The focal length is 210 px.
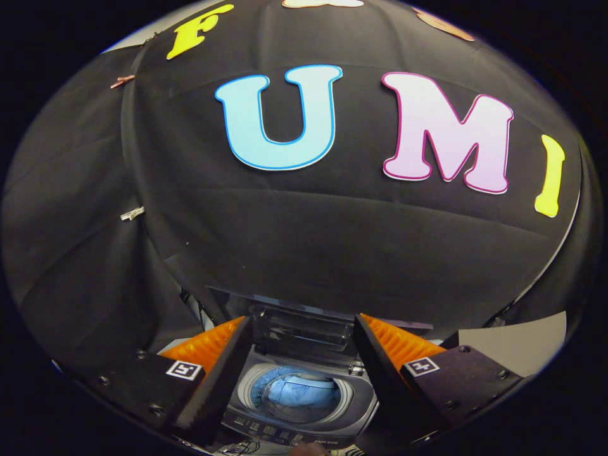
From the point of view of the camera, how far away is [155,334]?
2.930 ft

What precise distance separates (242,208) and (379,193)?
38.8 cm

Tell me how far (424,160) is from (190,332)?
1.62 m

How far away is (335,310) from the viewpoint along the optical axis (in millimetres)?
773

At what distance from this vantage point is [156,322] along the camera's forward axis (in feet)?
2.88

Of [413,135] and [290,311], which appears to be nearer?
[290,311]

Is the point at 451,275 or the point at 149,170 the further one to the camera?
the point at 149,170

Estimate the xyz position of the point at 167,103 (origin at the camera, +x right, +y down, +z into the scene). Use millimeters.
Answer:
(-436, -468, 433)

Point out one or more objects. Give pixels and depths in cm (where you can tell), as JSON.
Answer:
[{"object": "black cloth booth wall", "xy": [298, 253], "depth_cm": 64.0}, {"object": "small grey top-loading washing machine", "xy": [298, 405]}, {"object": "dark see-through lid", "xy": [301, 332]}]

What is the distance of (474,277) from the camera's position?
493mm

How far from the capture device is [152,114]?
18.21 inches

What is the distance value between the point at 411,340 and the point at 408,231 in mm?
458

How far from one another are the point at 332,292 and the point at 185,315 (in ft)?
3.19

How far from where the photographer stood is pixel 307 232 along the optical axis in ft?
1.92

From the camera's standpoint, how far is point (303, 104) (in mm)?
390

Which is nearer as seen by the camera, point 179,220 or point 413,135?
point 413,135

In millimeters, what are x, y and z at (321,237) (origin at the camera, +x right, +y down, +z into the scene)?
(49, 31, 582)

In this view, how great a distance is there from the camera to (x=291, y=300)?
81.3 cm
